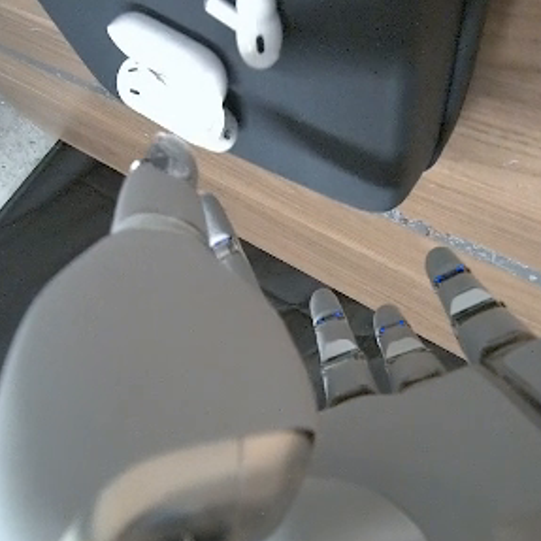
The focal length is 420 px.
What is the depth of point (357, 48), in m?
0.137
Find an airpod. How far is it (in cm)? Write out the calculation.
Location: (247, 16)
Edge pixels: (235, 34), (276, 3)
Span in the image = √((276 - 235)² + (34 - 3)²) = 51 px
True span ≈ 1.9 cm
Distance from the camera = focal length · true span / span in the image = 420 · 1.9 / 51 = 15.6 cm
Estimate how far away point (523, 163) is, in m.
0.234
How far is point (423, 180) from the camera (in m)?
0.297
